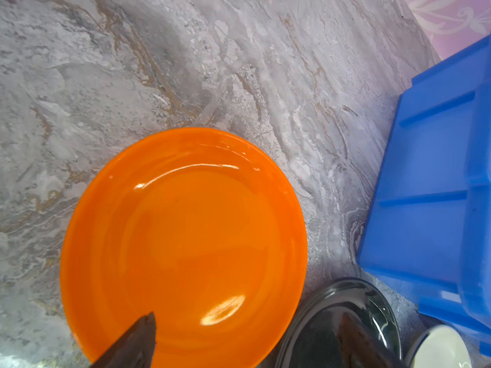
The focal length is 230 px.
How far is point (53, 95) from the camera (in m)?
0.126
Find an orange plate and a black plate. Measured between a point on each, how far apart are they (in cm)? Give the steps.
Orange plate: pixel (183, 242), depth ≈ 14.1 cm
Black plate: pixel (311, 348), depth ≈ 17.7 cm
Difference across the image ≈ 12.3 cm
Depth difference = 17.7 - 14.1 = 3.6 cm
Total distance = √(difference across the image² + depth difference²) = √(12.3² + 3.6²) = 12.8 cm
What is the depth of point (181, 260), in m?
0.140
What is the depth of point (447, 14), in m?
0.329
